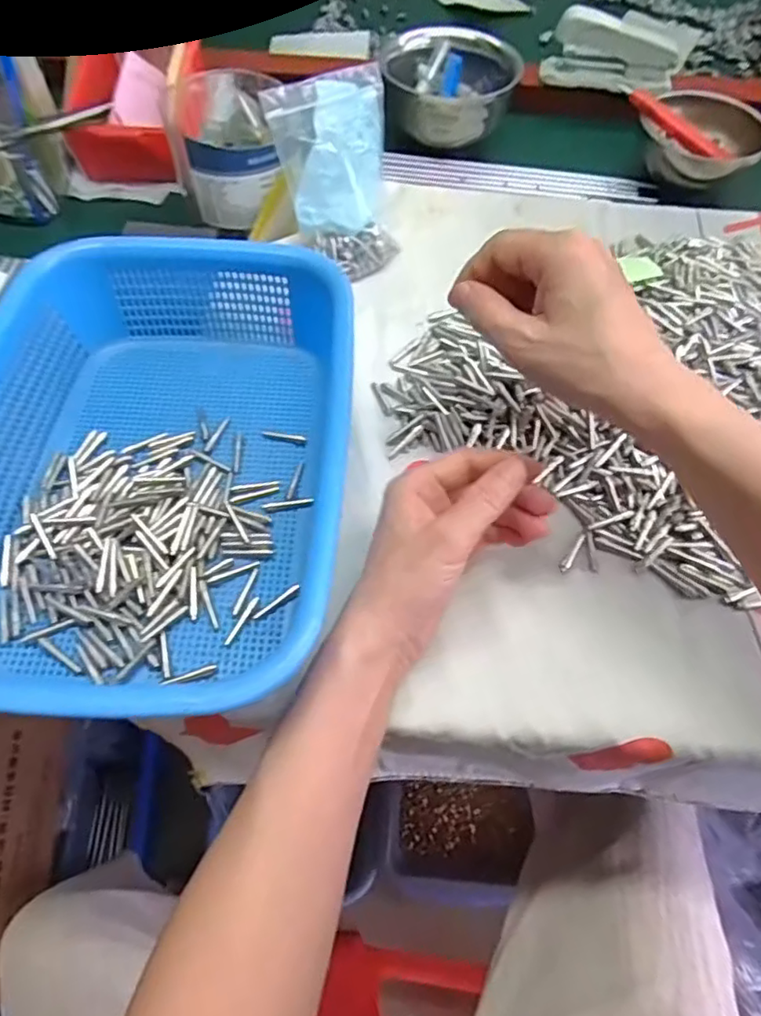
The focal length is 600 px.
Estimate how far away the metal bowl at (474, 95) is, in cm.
54.8
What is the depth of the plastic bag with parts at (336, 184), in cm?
43.8
